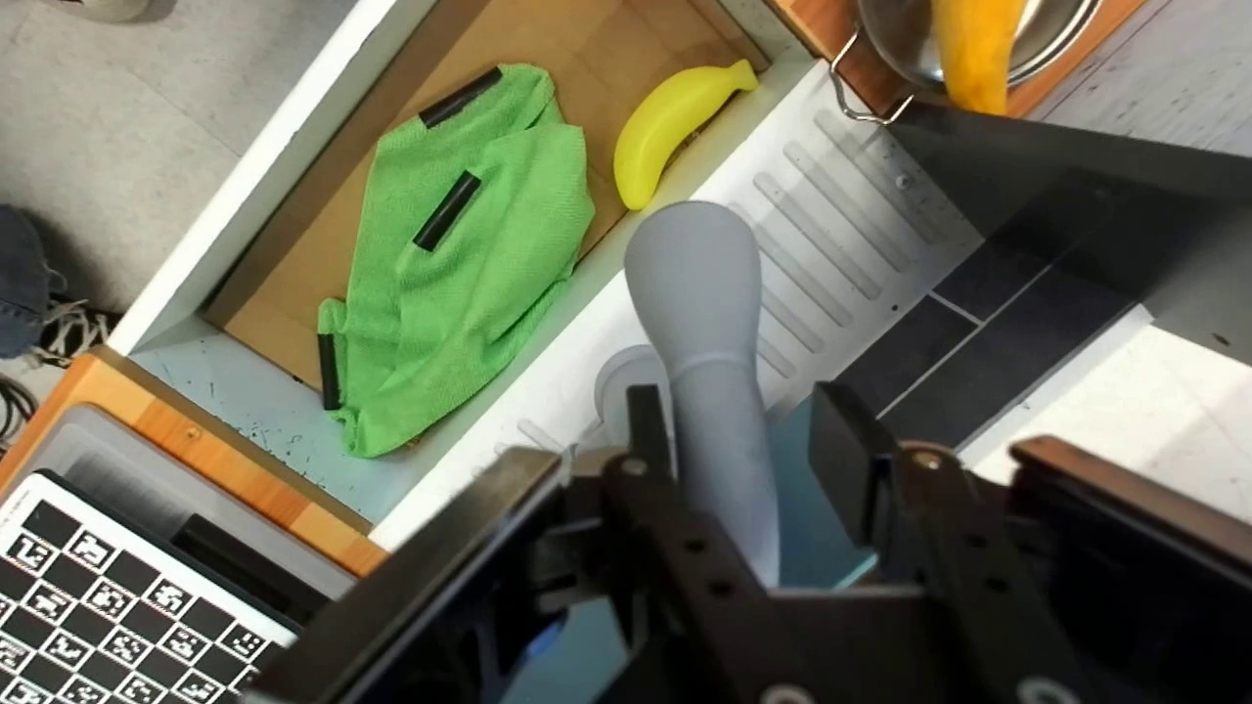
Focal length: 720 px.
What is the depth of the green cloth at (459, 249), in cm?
41.6
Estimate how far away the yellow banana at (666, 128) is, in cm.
38.1
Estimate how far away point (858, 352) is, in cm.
35.9
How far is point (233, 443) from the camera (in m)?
0.372
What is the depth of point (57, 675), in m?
0.361
